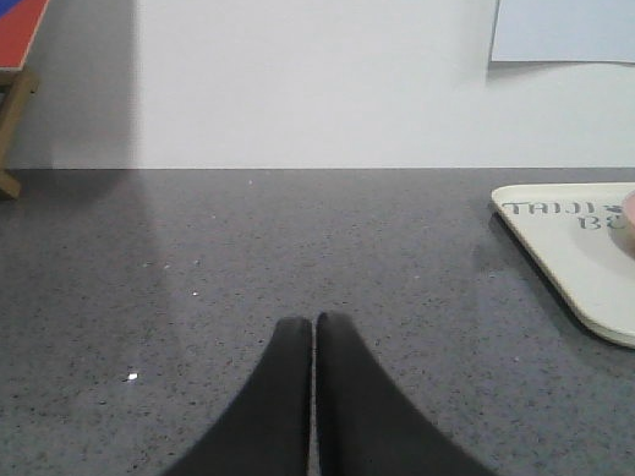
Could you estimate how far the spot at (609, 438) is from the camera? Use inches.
11.1 inches.

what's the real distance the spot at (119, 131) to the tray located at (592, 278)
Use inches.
20.3 inches.

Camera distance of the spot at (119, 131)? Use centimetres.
68.5 centimetres.

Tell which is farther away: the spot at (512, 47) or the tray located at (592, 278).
The spot at (512, 47).

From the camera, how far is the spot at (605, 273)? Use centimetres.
42.9 centimetres.

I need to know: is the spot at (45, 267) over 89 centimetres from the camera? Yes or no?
No.

